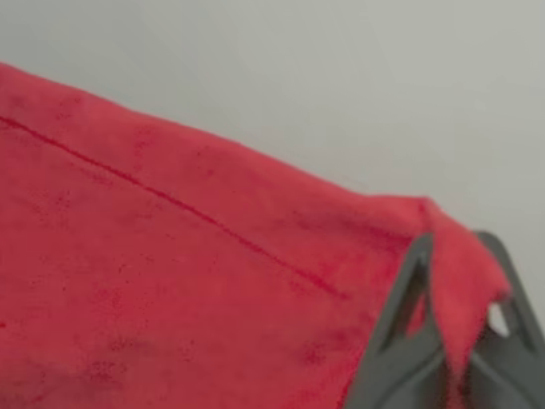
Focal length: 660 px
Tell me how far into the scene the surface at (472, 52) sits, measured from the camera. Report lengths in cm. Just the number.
31.3
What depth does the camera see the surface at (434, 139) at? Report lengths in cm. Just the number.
34.9
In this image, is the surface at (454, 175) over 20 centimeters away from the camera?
yes
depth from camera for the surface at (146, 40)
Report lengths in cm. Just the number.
42.9
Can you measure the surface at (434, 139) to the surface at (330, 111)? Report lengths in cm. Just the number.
6.4
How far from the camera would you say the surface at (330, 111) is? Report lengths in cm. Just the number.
37.9
